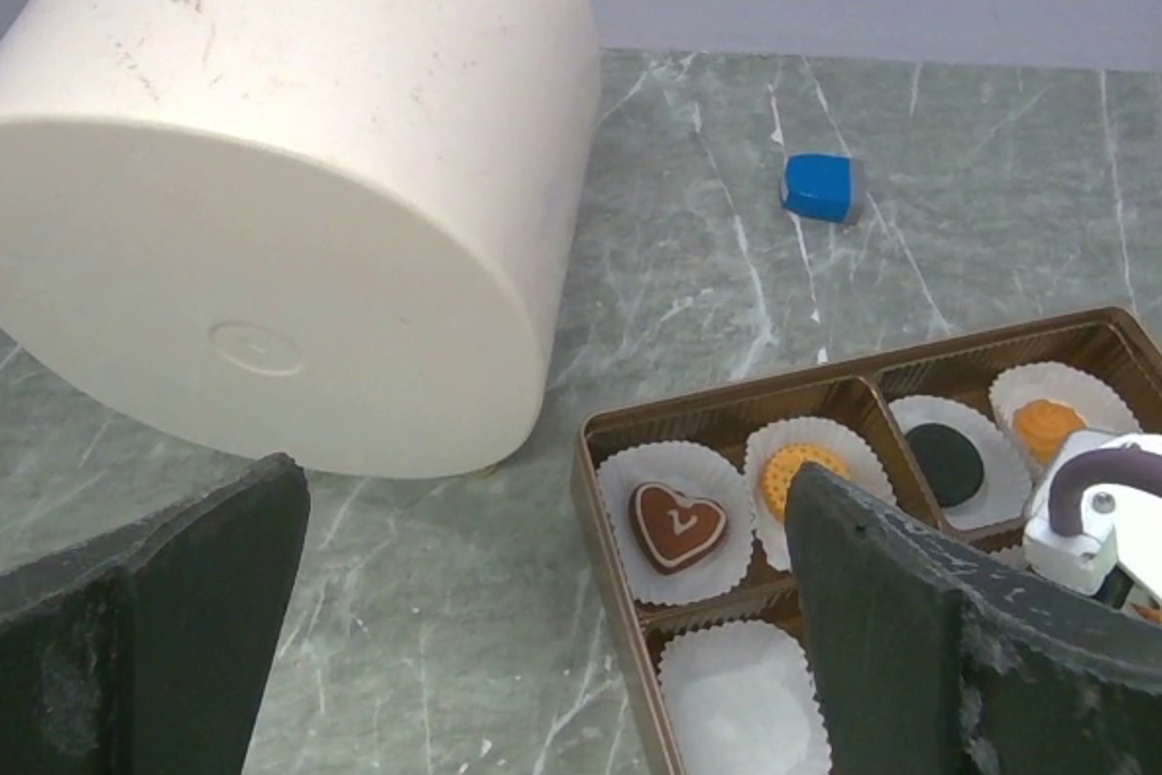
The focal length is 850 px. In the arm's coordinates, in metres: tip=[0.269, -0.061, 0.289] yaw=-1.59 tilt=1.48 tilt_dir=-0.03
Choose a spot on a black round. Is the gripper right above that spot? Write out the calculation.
Black round: pixel (946, 455)
Where the gripper would land: (514, 754)
Error right in the picture ≈ 0.226 m
Error up in the picture ≈ 0.151 m
Picture right, in the arm's axes = (cos(yaw), sin(yaw)) = (cos(-1.59), sin(-1.59)) = (-0.019, -1.000)
Picture up, in the arm's axes = (-sin(yaw), cos(yaw)) = (1.000, -0.019)
Move = error right × picture right + error up × picture up = 0.226 × (-0.019, -1.000) + 0.151 × (1.000, -0.019) = (0.147, -0.229) m
Target = tip + move = (0.269, -0.061) + (0.147, -0.229) = (0.416, -0.290) m
Length of the move = √(0.147² + (-0.229)²) = 0.272 m
Lined up (within 0.02 m)? 0.272 ≥ 0.02, so no
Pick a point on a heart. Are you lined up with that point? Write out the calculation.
Heart: pixel (681, 522)
Where the gripper would land: (514, 754)
Error right in the picture ≈ 0.079 m
Error up in the picture ≈ 0.109 m
Picture right, in the arm's axes = (cos(yaw), sin(yaw)) = (cos(-1.59), sin(-1.59)) = (-0.019, -1.000)
Picture up, in the arm's axes = (-sin(yaw), cos(yaw)) = (1.000, -0.019)
Move = error right × picture right + error up × picture up = 0.079 × (-0.019, -1.000) + 0.109 × (1.000, -0.019) = (0.107, -0.081) m
Target = tip + move = (0.269, -0.061) + (0.107, -0.081) = (0.376, -0.142) m
Length of the move = √(0.107² + (-0.081)²) = 0.134 m
Lined up (within 0.02 m)? 0.134 ≥ 0.02, so no
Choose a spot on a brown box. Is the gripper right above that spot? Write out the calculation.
Brown box: pixel (1098, 341)
Where the gripper would land: (514, 754)
Error right in the picture ≈ 0.316 m
Error up in the picture ≈ 0.212 m
Picture right, in the arm's axes = (cos(yaw), sin(yaw)) = (cos(-1.59), sin(-1.59)) = (-0.019, -1.000)
Picture up, in the arm's axes = (-sin(yaw), cos(yaw)) = (1.000, -0.019)
Move = error right × picture right + error up × picture up = 0.316 × (-0.019, -1.000) + 0.212 × (1.000, -0.019) = (0.206, -0.320) m
Target = tip + move = (0.269, -0.061) + (0.206, -0.320) = (0.475, -0.381) m
Length of the move = √(0.206² + (-0.320)²) = 0.381 m
Lined up (within 0.02 m)? 0.381 ≥ 0.02, so no
